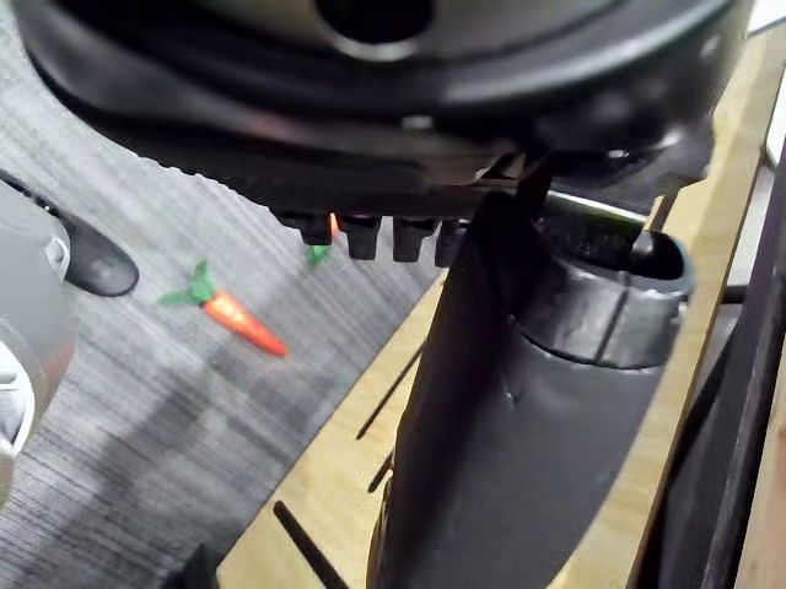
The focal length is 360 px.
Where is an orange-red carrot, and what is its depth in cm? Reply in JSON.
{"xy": [222, 307], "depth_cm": 59.5}
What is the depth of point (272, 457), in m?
0.638
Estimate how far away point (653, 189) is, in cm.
4.4
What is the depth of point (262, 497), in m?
0.629
